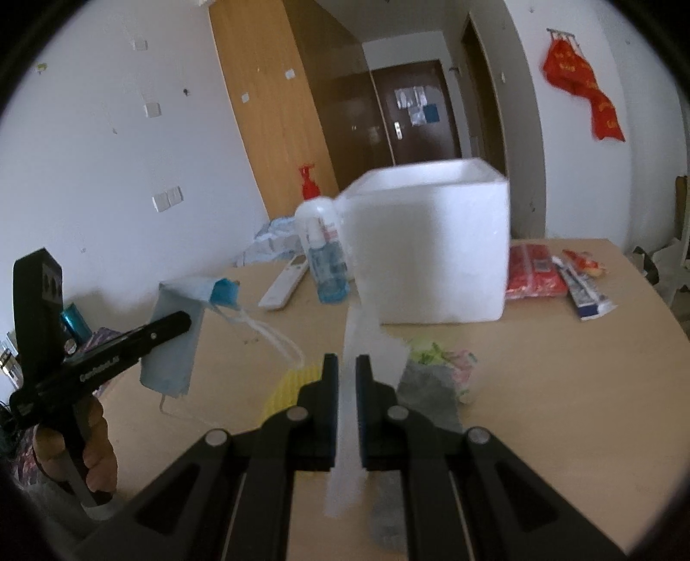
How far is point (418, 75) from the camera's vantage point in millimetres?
2673

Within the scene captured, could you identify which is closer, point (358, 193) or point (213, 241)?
point (358, 193)

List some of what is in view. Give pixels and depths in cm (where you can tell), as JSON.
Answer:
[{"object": "flowery soft packet", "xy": [444, 356], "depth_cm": 23.3}, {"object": "yellow ribbed sponge", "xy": [286, 386], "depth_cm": 24.9}, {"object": "grey cloth", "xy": [424, 388], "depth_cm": 20.9}, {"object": "white tissue sheet", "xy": [367, 341]}, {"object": "open white foam box", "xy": [431, 254], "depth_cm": 25.2}, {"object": "tube", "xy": [582, 289]}]

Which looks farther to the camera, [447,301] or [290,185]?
[290,185]

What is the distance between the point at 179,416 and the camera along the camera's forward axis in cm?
26.7

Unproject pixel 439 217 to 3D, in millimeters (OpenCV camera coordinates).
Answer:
(87, -70, 226)

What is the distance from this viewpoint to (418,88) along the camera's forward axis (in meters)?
2.795

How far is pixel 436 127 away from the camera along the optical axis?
3074mm

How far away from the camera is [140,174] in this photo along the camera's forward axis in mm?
883

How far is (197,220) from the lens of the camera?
1.254 metres

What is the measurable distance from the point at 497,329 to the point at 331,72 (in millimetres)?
2201

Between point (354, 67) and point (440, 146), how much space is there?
172.6cm

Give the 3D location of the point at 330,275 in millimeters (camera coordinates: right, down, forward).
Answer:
(-21, -26, 380)

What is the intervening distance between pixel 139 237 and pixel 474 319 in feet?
4.290

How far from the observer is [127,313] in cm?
87.1

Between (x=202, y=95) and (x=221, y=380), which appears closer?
(x=221, y=380)

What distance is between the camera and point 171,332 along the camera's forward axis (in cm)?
17.8

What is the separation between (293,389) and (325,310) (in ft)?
0.532
